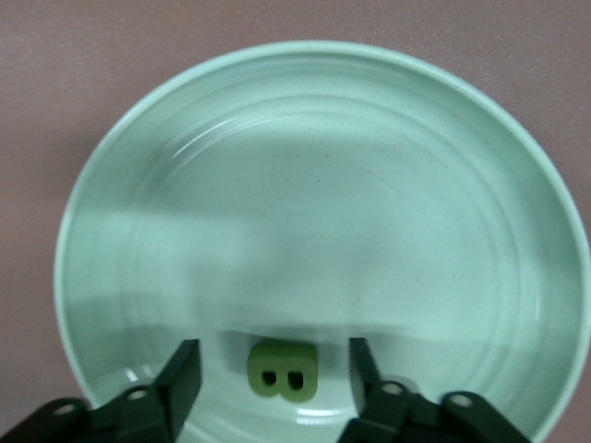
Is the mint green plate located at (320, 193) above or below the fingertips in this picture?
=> The mint green plate located at (320, 193) appears above the fingertips in the picture.
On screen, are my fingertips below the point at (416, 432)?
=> No.
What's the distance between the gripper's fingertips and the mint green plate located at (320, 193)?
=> I'd put it at 7.7 cm.
